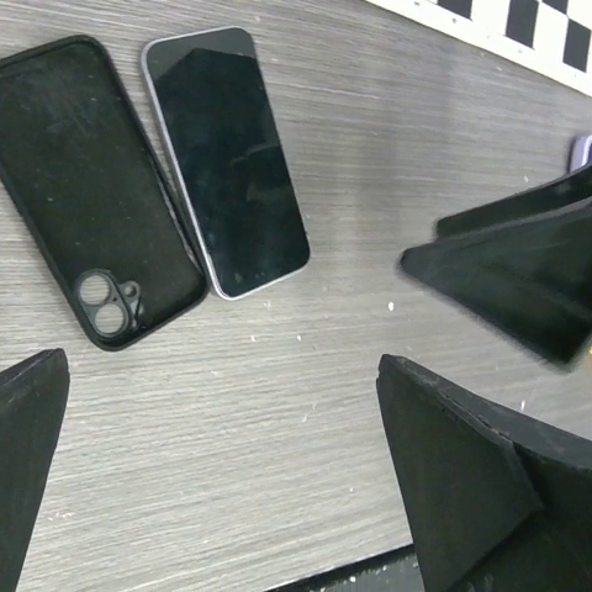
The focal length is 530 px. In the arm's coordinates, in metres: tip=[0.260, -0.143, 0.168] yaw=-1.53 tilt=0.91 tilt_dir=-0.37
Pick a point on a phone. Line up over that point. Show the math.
Phone: at (202, 74)
Where the gripper would land: (91, 315)
Error right in the picture ≈ 0.061 m
Error up in the picture ≈ 0.133 m
Picture right, in the arm's axes = (cos(yaw), sin(yaw)) = (cos(-1.53), sin(-1.53)) = (0.041, -0.999)
Picture up, in the arm's axes = (-sin(yaw), cos(yaw)) = (0.999, 0.041)
Move = error right × picture right + error up × picture up = 0.061 × (0.041, -0.999) + 0.133 × (0.999, 0.041) = (0.135, -0.055) m
New position = tip + move = (0.260, -0.143) + (0.135, -0.055) = (0.395, -0.198) m
Distance to move = √(0.135² + (-0.055)²) = 0.146 m
Lined up before moving (within 0.02 m)? 0.146 ≥ 0.02, so no
